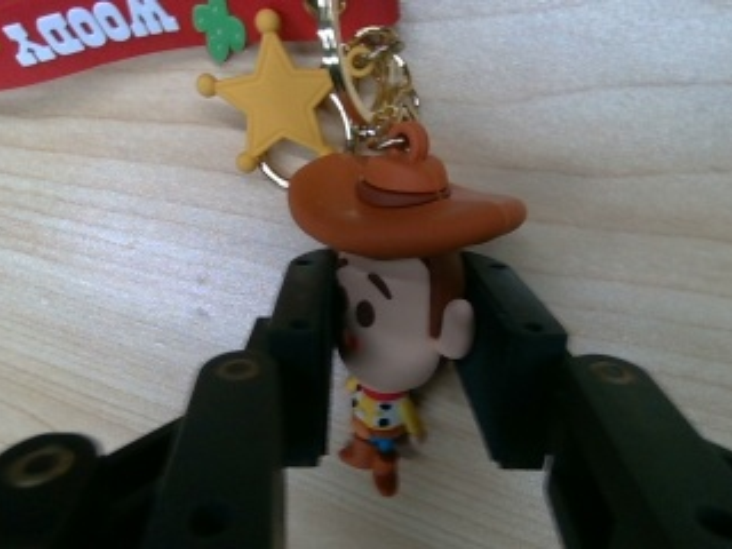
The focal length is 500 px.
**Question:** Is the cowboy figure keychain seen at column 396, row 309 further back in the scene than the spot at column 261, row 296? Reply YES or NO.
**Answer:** NO

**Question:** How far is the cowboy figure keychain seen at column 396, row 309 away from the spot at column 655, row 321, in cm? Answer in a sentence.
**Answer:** The Euclidean distance from the cowboy figure keychain seen at column 396, row 309 to the spot at column 655, row 321 measures 5.8 centimeters.

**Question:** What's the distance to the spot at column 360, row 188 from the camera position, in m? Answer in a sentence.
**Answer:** The range from the camera to the spot at column 360, row 188 is 0.078 meters.

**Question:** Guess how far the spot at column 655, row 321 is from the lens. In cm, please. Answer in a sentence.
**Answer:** The z-distance from the camera to the spot at column 655, row 321 is 10.5 centimeters.

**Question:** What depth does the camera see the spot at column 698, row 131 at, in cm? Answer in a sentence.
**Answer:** The spot at column 698, row 131 sits 9.7 centimeters from the camera.

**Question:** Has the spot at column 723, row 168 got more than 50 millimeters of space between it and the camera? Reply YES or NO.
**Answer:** YES

